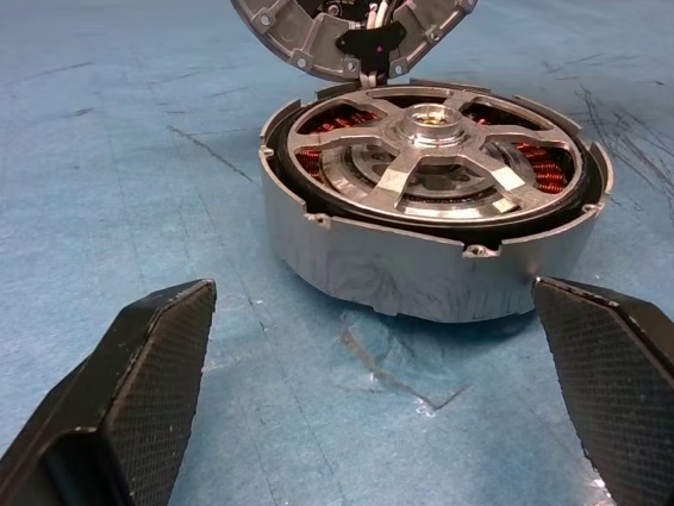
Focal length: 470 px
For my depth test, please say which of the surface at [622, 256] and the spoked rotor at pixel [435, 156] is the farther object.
surface at [622, 256]

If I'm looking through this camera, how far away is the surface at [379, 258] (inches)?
4.1

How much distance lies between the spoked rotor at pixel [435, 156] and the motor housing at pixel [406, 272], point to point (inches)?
1.3

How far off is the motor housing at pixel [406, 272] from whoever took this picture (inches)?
4.1

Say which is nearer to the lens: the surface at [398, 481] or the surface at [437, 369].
surface at [398, 481]

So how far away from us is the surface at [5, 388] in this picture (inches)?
4.2

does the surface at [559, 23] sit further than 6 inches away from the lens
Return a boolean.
true

